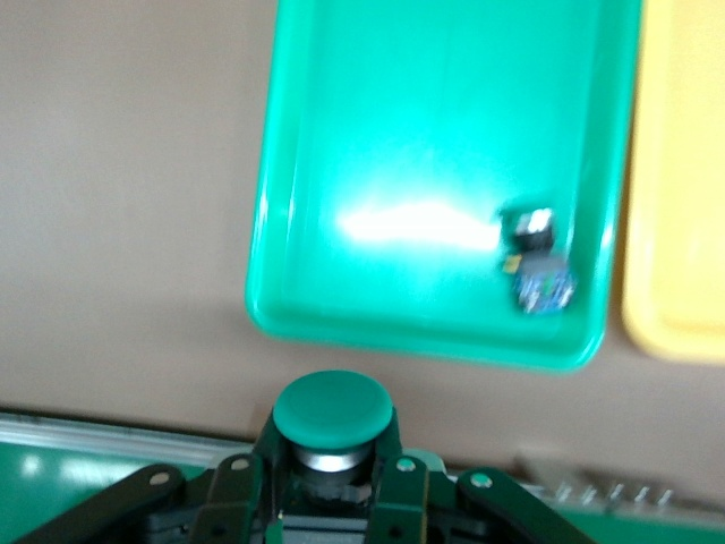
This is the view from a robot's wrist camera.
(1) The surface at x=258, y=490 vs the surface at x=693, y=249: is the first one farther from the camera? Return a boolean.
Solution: false
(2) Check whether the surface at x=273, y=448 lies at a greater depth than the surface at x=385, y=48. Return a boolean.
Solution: false
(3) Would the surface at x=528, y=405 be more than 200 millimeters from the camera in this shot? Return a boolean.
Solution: true
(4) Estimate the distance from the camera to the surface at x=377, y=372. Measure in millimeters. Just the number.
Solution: 332
